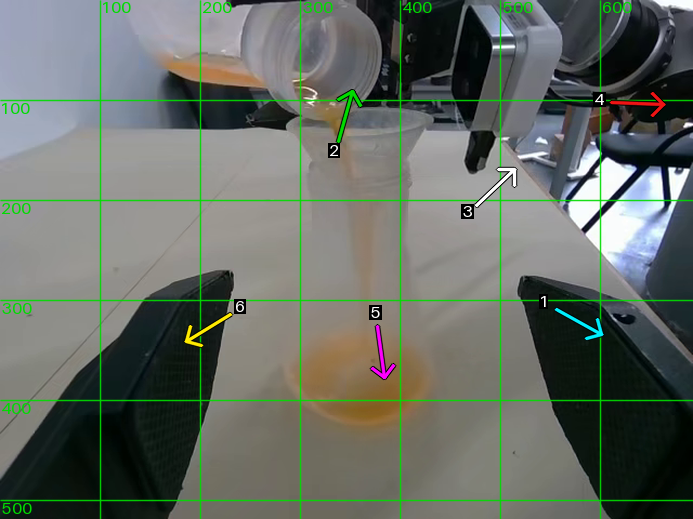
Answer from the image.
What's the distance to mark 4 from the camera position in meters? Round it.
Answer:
0.29 m
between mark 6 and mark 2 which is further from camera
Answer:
mark 2
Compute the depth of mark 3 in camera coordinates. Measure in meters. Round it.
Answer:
0.56 m
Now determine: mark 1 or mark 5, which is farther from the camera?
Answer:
mark 5
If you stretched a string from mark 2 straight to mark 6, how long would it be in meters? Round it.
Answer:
0.12 m
